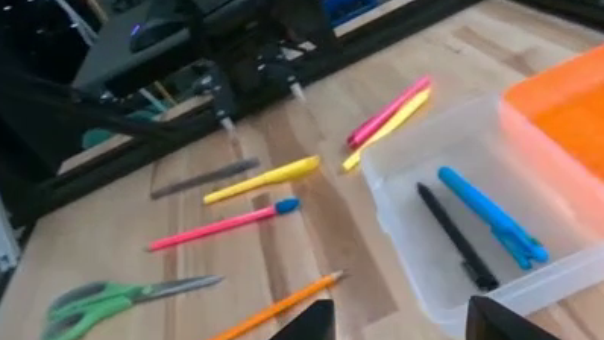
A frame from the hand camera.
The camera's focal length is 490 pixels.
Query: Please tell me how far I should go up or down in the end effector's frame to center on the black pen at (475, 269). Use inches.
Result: Go 3 in down.
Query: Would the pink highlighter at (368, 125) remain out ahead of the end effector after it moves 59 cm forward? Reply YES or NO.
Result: NO
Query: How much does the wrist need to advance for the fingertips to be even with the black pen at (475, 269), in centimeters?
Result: 20 cm forward.
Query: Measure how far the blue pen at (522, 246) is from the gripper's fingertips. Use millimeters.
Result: Distance is 233 mm.
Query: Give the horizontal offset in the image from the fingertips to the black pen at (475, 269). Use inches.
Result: Maybe 3 in to the right.
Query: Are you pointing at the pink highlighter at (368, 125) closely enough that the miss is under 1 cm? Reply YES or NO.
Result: NO
